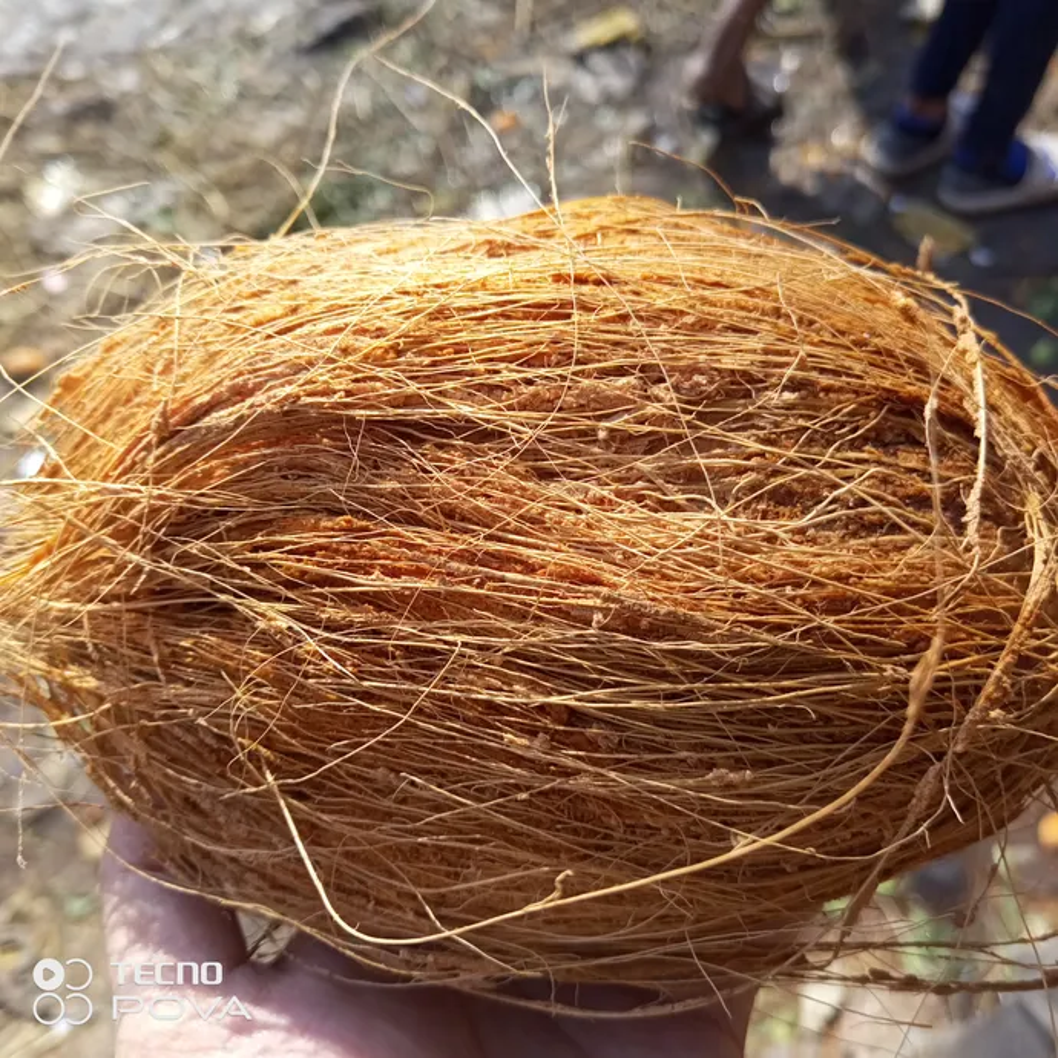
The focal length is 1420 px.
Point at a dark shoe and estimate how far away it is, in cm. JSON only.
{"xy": [905, 149], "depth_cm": 304.3}
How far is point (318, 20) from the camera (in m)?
3.237
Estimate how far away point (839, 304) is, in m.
1.876
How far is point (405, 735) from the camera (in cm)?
180.6
